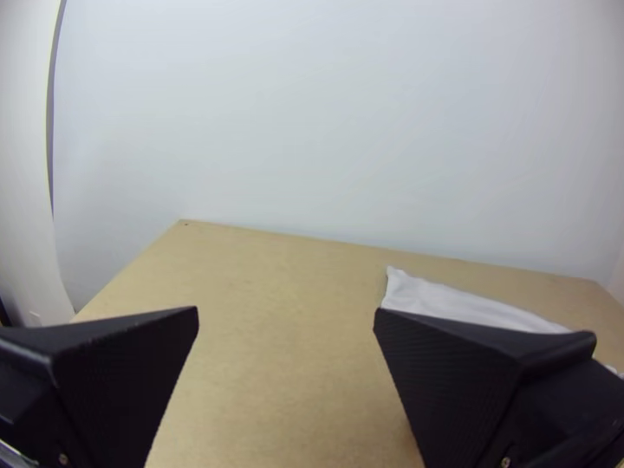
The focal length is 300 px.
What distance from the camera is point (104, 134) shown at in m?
0.511

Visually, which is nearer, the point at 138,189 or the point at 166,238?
the point at 166,238

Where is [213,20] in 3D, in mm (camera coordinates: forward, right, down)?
(446, -179, -416)

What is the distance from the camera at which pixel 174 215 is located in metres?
0.577

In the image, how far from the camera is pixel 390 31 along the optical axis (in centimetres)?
46.3

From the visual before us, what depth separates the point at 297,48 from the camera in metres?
0.475

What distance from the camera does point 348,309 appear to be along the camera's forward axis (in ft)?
1.264

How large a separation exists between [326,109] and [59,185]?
661mm

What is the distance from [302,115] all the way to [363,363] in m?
0.426

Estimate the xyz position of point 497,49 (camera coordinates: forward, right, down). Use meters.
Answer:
(0.464, 0.412, -0.396)

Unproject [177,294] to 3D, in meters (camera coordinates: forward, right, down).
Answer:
(0.350, -0.171, 0.077)

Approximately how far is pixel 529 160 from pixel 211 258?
0.715 metres

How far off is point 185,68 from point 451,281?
644 mm

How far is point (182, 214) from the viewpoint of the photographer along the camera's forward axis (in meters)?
0.577

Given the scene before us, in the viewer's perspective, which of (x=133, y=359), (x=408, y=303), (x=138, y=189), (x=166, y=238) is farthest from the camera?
(x=138, y=189)

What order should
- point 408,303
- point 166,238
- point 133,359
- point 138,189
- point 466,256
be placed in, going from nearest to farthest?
point 133,359, point 408,303, point 166,238, point 138,189, point 466,256

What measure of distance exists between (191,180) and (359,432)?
20.54 inches

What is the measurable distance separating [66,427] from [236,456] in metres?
0.195

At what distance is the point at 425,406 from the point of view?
0.071 meters

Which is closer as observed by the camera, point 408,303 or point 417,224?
point 408,303

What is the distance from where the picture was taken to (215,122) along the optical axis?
0.518 metres

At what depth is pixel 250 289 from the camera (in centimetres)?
39.2

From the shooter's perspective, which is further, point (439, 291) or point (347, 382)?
point (439, 291)
